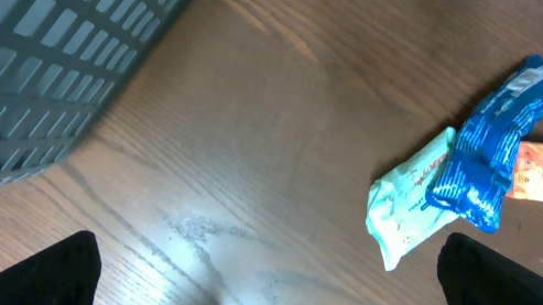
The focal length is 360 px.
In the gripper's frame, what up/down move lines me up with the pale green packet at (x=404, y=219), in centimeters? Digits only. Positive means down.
14.7
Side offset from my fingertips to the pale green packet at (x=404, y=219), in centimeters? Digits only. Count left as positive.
-12.6
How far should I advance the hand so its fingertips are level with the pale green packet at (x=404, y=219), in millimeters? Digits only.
184
